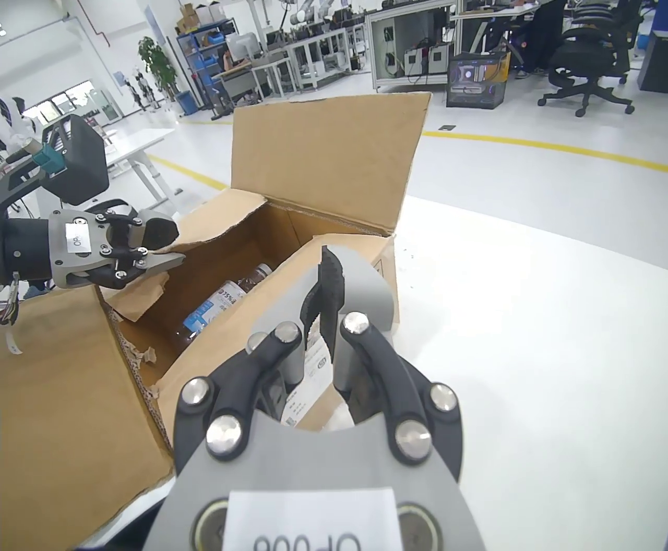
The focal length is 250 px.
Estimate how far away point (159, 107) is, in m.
5.026
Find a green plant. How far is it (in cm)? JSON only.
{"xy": [152, 54], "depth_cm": 431.3}
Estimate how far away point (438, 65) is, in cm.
261.4
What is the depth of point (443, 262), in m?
0.396
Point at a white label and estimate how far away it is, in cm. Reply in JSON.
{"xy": [346, 519], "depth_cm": 4.5}
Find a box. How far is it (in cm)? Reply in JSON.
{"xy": [476, 77], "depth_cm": 212.7}
